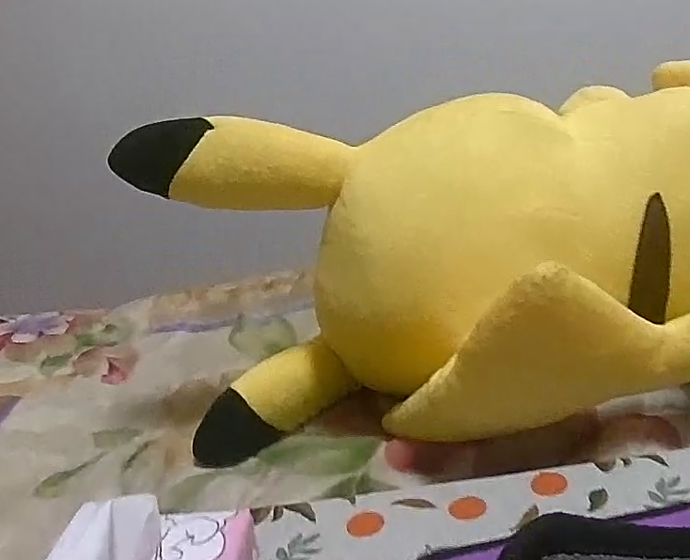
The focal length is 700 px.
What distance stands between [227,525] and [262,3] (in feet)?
4.42

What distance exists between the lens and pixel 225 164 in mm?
460

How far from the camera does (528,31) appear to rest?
1435 millimetres

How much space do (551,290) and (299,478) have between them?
21.1 cm

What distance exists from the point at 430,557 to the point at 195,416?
0.962 feet

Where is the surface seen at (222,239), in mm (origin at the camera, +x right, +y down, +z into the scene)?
(-284, -100, 1603)

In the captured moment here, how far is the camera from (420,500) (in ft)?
1.25

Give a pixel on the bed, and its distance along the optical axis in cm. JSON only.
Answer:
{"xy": [30, 435], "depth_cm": 55.5}

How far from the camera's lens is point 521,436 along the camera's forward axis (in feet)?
1.45

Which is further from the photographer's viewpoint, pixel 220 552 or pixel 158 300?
pixel 158 300

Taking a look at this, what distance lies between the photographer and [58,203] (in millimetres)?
1576

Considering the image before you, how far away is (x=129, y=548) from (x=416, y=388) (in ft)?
0.84

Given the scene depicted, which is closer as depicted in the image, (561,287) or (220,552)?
(220,552)

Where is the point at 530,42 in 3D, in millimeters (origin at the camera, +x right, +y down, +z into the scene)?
(376, -534, 1442)

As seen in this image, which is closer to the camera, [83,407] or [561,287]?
[561,287]

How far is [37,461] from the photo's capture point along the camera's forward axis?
52.2 centimetres

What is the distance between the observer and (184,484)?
477 millimetres

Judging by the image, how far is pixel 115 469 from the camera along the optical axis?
1.684 feet
